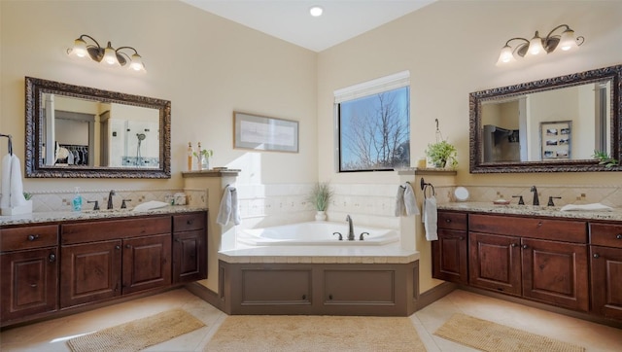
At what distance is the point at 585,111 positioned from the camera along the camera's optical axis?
9.16 feet

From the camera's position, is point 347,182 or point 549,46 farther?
point 347,182

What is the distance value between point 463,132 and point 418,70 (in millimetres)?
971

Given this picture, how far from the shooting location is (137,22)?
3.33 m

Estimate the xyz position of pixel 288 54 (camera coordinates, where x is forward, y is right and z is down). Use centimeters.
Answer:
(464, -33, -177)

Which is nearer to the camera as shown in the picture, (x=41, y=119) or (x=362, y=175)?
(x=41, y=119)

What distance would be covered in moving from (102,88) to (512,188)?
418 cm

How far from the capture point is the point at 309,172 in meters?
4.87

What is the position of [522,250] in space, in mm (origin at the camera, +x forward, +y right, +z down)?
(2586, 1720, 605)

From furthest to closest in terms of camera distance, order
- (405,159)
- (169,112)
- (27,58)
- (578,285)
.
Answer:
(405,159) > (169,112) > (27,58) > (578,285)

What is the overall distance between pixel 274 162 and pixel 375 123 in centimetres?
153

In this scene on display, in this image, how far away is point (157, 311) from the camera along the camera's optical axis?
2934mm

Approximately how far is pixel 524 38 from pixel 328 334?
10.8ft

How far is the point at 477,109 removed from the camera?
3.39 meters

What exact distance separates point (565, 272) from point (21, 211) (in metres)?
4.25

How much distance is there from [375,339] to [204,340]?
1.28 meters

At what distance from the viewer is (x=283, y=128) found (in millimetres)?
4535

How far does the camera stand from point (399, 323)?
8.66 feet

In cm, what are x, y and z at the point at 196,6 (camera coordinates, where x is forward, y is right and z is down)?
(372, -134, -199)

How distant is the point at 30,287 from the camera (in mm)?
2283

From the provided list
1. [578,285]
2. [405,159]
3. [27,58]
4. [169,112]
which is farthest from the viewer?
[405,159]

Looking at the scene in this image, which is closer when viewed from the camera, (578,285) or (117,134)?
(578,285)

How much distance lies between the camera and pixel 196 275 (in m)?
3.11
